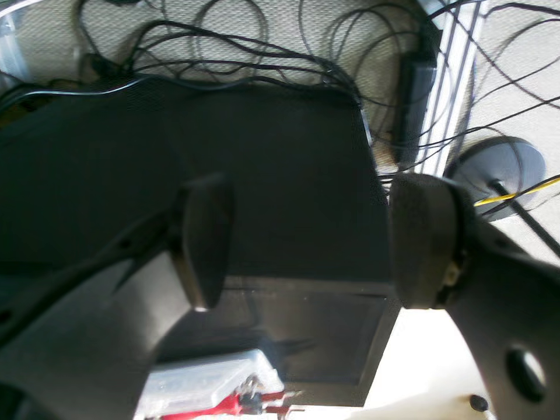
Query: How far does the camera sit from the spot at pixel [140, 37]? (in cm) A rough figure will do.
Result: approximately 63 centimeters
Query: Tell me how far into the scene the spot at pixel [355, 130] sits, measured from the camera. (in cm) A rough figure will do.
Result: approximately 45 centimeters
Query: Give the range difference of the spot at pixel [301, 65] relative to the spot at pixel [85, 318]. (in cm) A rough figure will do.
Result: approximately 54 centimeters
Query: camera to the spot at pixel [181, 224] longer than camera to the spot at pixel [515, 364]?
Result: yes
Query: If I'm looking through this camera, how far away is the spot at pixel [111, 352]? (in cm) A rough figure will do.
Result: approximately 7 centimeters
